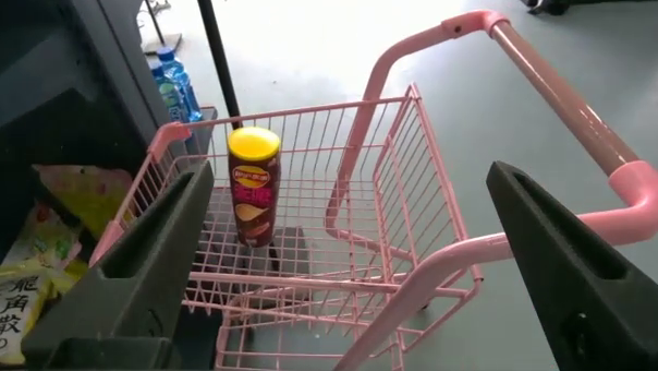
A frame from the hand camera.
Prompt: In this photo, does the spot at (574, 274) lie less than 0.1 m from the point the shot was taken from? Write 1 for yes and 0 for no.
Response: 1

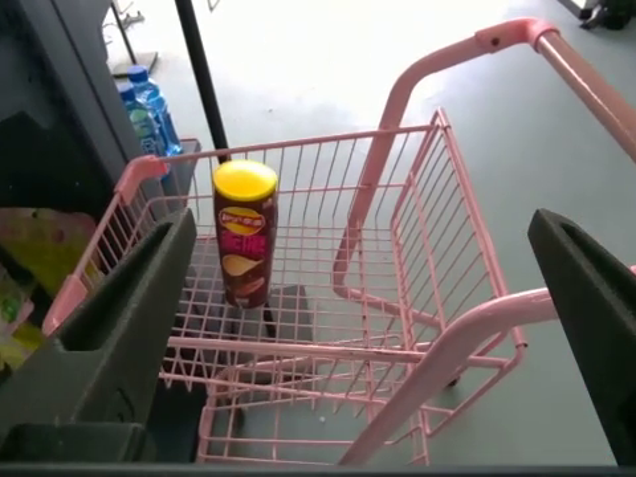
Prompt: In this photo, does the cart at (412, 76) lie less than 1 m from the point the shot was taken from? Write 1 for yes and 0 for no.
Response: 1

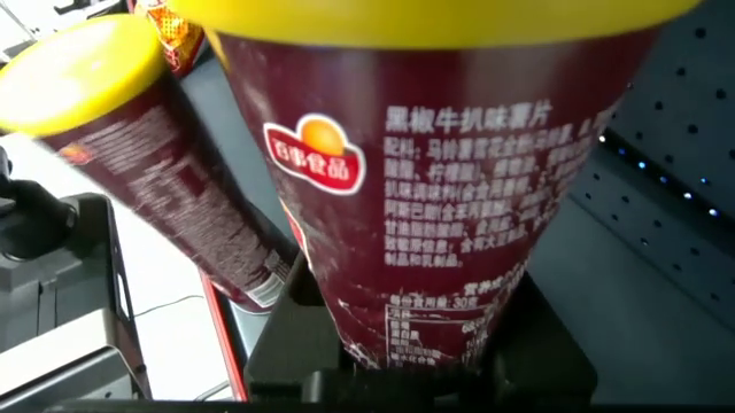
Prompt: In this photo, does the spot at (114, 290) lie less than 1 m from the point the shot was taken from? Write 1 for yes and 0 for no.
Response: 1

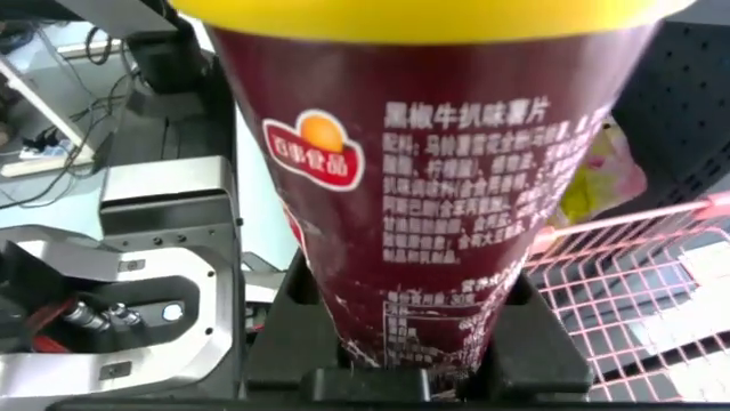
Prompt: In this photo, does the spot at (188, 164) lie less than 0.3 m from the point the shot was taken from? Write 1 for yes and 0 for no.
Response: 0

